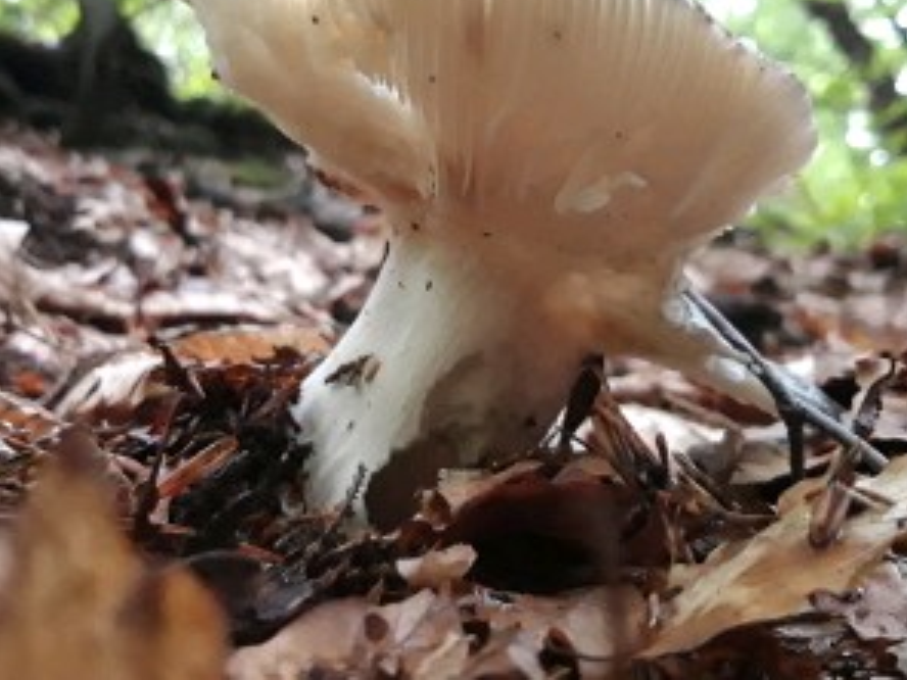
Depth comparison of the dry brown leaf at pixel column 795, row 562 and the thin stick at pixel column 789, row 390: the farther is the thin stick.
